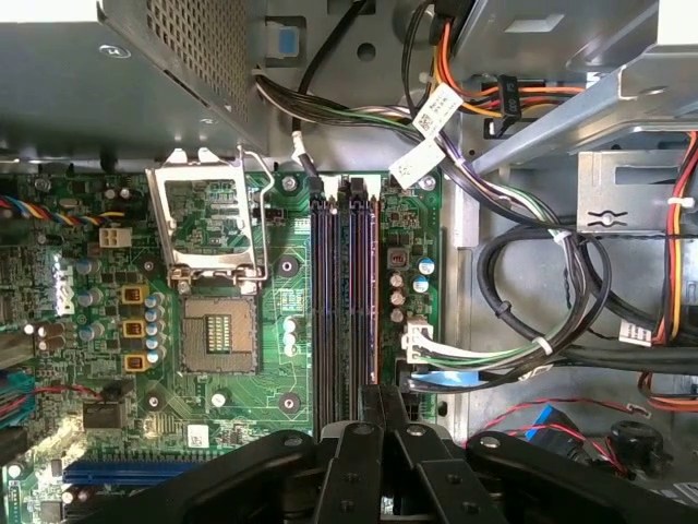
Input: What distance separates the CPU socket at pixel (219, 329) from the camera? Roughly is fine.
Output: It's about 23 cm away.
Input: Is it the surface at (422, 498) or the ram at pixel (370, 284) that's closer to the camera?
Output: Closer: the surface at (422, 498)
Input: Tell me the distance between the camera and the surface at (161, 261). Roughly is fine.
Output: Somewhere near 23 cm.
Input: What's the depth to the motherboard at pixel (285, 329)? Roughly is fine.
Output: Close to 23 cm.
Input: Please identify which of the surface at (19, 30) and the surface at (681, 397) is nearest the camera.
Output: The surface at (19, 30), by the look of it.
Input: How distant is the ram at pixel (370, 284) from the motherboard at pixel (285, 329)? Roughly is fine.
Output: I'd say 5 cm.
